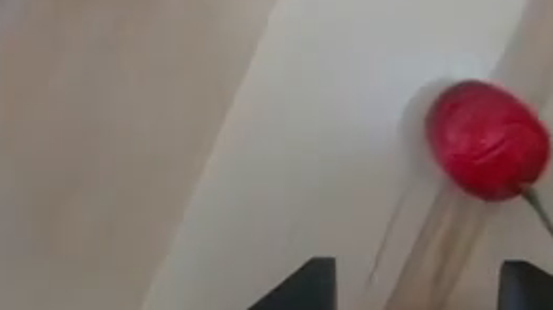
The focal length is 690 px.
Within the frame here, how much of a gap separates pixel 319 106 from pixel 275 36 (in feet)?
0.051

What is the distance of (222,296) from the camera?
135 millimetres

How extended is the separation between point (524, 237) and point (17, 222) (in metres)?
0.099

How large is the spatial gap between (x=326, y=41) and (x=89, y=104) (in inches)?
1.79

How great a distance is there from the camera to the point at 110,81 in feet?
0.430

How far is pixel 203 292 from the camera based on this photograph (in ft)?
0.442

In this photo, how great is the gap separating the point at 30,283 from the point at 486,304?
0.293 feet

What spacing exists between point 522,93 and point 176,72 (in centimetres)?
6.8

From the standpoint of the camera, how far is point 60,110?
0.131m

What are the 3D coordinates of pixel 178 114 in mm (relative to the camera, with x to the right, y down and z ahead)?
(-18, -8, 132)

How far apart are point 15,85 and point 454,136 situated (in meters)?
0.080

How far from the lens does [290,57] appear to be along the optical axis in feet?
0.431

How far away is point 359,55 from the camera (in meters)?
0.132

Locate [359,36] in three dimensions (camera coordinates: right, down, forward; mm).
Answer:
(16, -23, 131)

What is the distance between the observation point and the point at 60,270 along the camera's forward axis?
0.134 metres

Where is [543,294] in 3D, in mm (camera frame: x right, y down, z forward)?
(35, 18, 87)

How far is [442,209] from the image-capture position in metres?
0.134

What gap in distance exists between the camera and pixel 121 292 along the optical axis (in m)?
0.134
